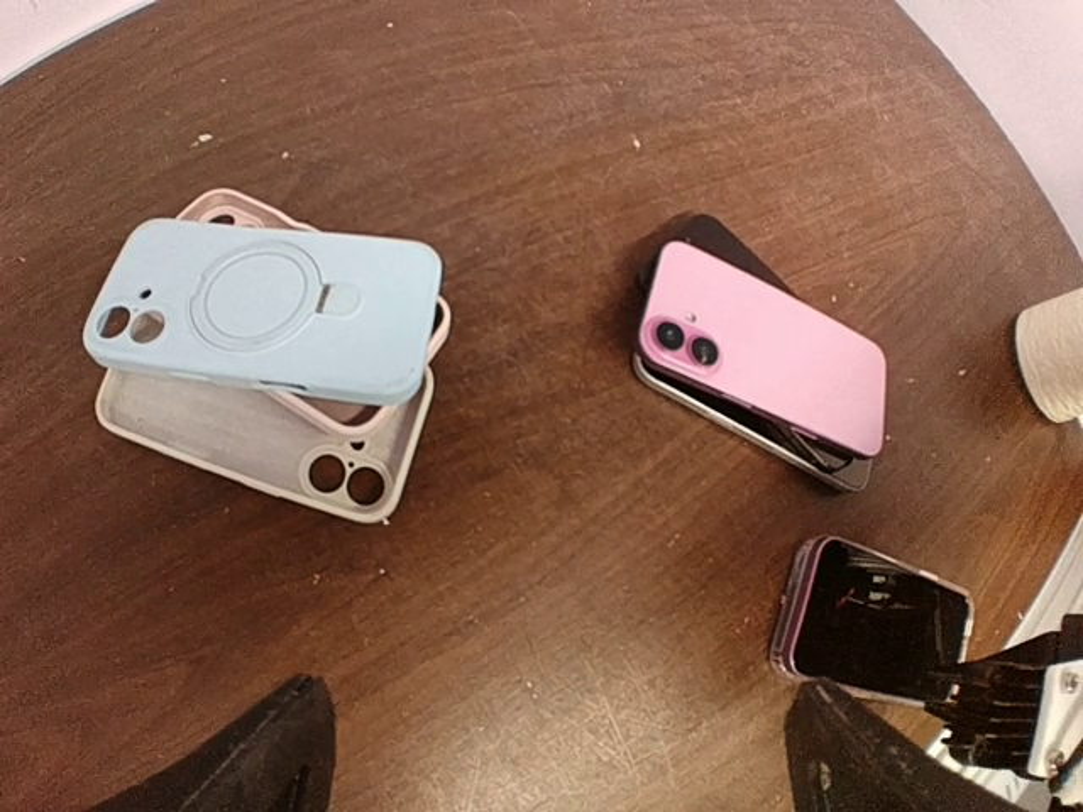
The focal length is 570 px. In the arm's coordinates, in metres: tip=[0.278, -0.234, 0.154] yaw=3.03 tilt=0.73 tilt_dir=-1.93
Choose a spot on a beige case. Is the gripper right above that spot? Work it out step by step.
Beige case: at (351, 422)
Going straight down, the gripper lands at: (488, 639)
Gap right in the image ≈ -0.062 m
Gap up in the image ≈ 0.089 m
Image right, in the arm's axes = (cos(yaw), sin(yaw)) = (cos(3.03), sin(3.03)) = (-0.994, 0.111)
Image up, in the arm's axes = (-sin(yaw), cos(yaw)) = (-0.111, -0.994)
Move = gap right · image right + gap up · image up = -0.062 · (-0.994, 0.111) + 0.089 · (-0.111, -0.994) = (0.052, -0.095) m
Target = tip + move = (0.278, -0.234) + (0.052, -0.095) = (0.330, -0.329) m
Distance to move = √(0.052² + (-0.095)²) = 0.108 m
Lined up (within 0.02 m)? 0.108 ≥ 0.02, so no
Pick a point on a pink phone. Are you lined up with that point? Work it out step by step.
Pink phone: at (723, 330)
Going straight down, the gripper lands at: (488, 639)
Gap right in the image ≈ 0.102 m
Gap up in the image ≈ 0.139 m
Image right, in the arm's axes = (cos(yaw), sin(yaw)) = (cos(3.03), sin(3.03)) = (-0.994, 0.111)
Image up, in the arm's axes = (-sin(yaw), cos(yaw)) = (-0.111, -0.994)
Move = gap right · image right + gap up · image up = 0.102 · (-0.994, 0.111) + 0.139 · (-0.111, -0.994) = (-0.117, -0.127) m
Target = tip + move = (0.278, -0.234) + (-0.117, -0.127) = (0.161, -0.361) m
Distance to move = √((-0.117)² + (-0.127)²) = 0.173 m
Lined up (within 0.02 m)? 0.173 ≥ 0.02, so no
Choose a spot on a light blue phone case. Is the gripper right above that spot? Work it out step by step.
Light blue phone case: at (317, 313)
Going straight down, the gripper lands at: (488, 639)
Gap right in the image ≈ -0.076 m
Gap up in the image ≈ 0.122 m
Image right, in the arm's axes = (cos(yaw), sin(yaw)) = (cos(3.03), sin(3.03)) = (-0.994, 0.111)
Image up, in the arm's axes = (-sin(yaw), cos(yaw)) = (-0.111, -0.994)
Move = gap right · image right + gap up · image up = -0.076 · (-0.994, 0.111) + 0.122 · (-0.111, -0.994) = (0.062, -0.130) m
Target = tip + move = (0.278, -0.234) + (0.062, -0.130) = (0.340, -0.364) m
Distance to move = √(0.062² + (-0.130)²) = 0.144 m
Lined up (within 0.02 m)? 0.144 ≥ 0.02, so no
